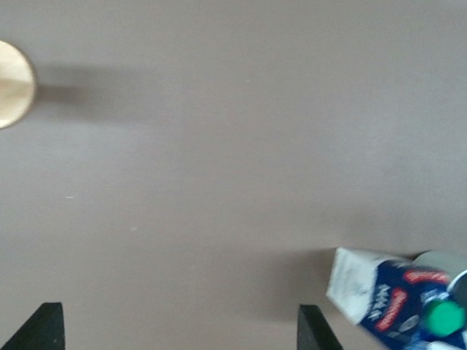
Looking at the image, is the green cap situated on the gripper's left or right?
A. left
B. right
B.
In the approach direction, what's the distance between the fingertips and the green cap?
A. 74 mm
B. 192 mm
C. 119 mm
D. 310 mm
B.
